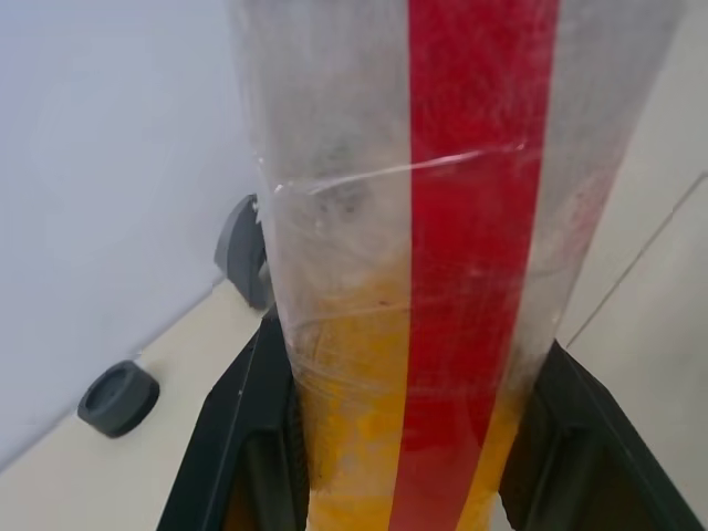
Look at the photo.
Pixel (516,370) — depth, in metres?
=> 0.062 metres, roughly.
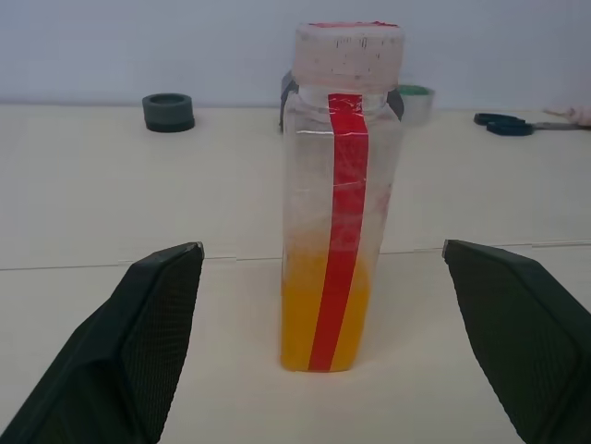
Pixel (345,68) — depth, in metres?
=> 0.117 metres, roughly.
